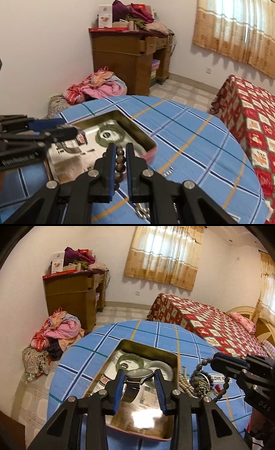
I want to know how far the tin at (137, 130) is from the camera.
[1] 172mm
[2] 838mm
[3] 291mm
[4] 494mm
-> 3
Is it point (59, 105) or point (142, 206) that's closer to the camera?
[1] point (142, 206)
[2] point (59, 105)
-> 1
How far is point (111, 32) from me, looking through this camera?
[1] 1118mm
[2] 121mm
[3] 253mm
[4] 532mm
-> 1
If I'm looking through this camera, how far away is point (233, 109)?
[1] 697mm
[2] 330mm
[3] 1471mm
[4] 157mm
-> 1
